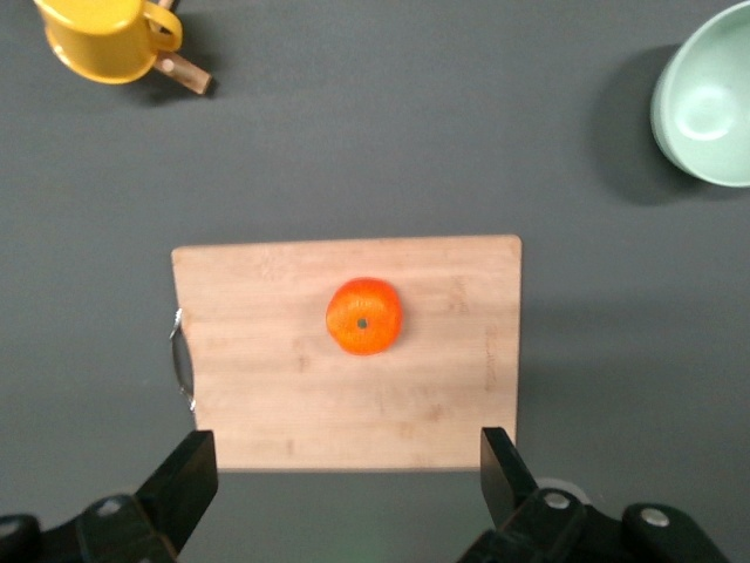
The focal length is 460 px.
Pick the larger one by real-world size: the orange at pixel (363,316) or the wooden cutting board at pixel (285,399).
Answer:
the wooden cutting board
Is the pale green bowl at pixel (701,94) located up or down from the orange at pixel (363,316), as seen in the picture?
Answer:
up
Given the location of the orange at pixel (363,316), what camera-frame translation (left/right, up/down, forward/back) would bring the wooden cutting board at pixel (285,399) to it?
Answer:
right by 8.4 centimeters, then up by 9.1 centimeters, then back by 8.5 centimeters
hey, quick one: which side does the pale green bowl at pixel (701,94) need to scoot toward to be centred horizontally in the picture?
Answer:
left
